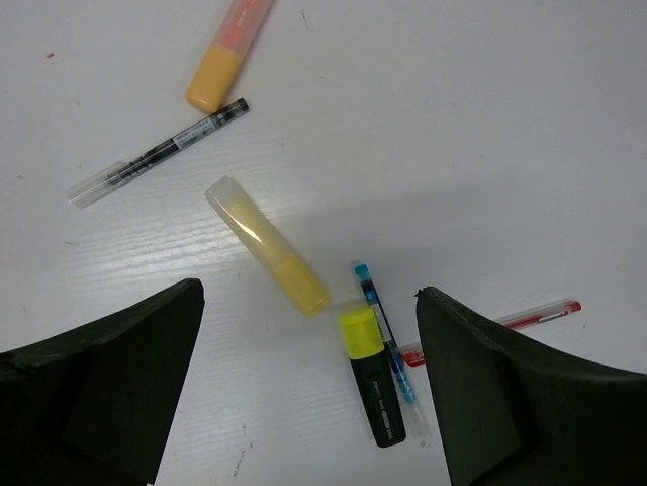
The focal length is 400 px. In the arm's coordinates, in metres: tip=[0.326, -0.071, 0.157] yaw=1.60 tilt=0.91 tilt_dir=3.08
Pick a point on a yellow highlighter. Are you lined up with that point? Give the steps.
Yellow highlighter: at (293, 273)
Where the gripper would land if lowered vertically: (295, 274)
Offset right in the picture: about -0.002 m
Offset up in the picture: about 0.000 m
Picture right, in the arm's axes = (cos(yaw), sin(yaw)) = (cos(1.60), sin(1.60)) = (-0.029, 1.000)
Picture up, in the arm's axes = (-sin(yaw), cos(yaw)) = (-1.000, -0.029)
Move = offset right * picture right + offset up * picture up = -0.002 * (-0.029, 1.000) + 0.000 * (-1.000, -0.029) = (0.000, -0.002) m
Target = tip + move = (0.326, -0.071) + (0.000, -0.002) = (0.326, -0.073) m
Distance to move = sqrt(0.000^2 + (-0.002)^2) = 0.002 m
Lined up (within 0.02 m)? 0.002 < 0.02, so yes
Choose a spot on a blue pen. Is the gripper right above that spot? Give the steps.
Blue pen: at (371, 298)
Where the gripper would land if lowered vertically: (295, 274)
Offset right in the picture: about 0.057 m
Offset up in the picture: about -0.018 m
Picture right, in the arm's axes = (cos(yaw), sin(yaw)) = (cos(1.60), sin(1.60)) = (-0.029, 1.000)
Picture up, in the arm's axes = (-sin(yaw), cos(yaw)) = (-1.000, -0.029)
Move = offset right * picture right + offset up * picture up = 0.057 * (-0.029, 1.000) + (-0.018) * (-1.000, -0.029) = (0.016, 0.058) m
Target = tip + move = (0.326, -0.071) + (0.016, 0.058) = (0.342, -0.013) m
Distance to move = sqrt(0.016^2 + 0.058^2) = 0.060 m
Lined up (within 0.02 m)? 0.060 >= 0.02, so no
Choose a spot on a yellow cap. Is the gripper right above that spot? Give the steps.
Yellow cap: at (360, 328)
Where the gripper would land if lowered vertically: (295, 274)
Offset right in the picture: about 0.046 m
Offset up in the picture: about -0.038 m
Picture right, in the arm's axes = (cos(yaw), sin(yaw)) = (cos(1.60), sin(1.60)) = (-0.029, 1.000)
Picture up, in the arm's axes = (-sin(yaw), cos(yaw)) = (-1.000, -0.029)
Move = offset right * picture right + offset up * picture up = 0.046 * (-0.029, 1.000) + (-0.038) * (-1.000, -0.029) = (0.037, 0.047) m
Target = tip + move = (0.326, -0.071) + (0.037, 0.047) = (0.363, -0.024) m
Distance to move = sqrt(0.037^2 + 0.047^2) = 0.060 m
Lined up (within 0.02 m)? 0.060 >= 0.02, so no
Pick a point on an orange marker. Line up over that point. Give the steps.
Orange marker: at (214, 78)
Where the gripper would land if lowered vertically: (295, 274)
Offset right in the picture: about -0.057 m
Offset up in the picture: about 0.136 m
Picture right, in the arm's axes = (cos(yaw), sin(yaw)) = (cos(1.60), sin(1.60)) = (-0.029, 1.000)
Picture up, in the arm's axes = (-sin(yaw), cos(yaw)) = (-1.000, -0.029)
Move = offset right * picture right + offset up * picture up = -0.057 * (-0.029, 1.000) + 0.136 * (-1.000, -0.029) = (-0.134, -0.061) m
Target = tip + move = (0.326, -0.071) + (-0.134, -0.061) = (0.192, -0.132) m
Distance to move = sqrt((-0.134)^2 + (-0.061)^2) = 0.147 m
Already lined up (within 0.02 m)? 0.147 >= 0.02, so no
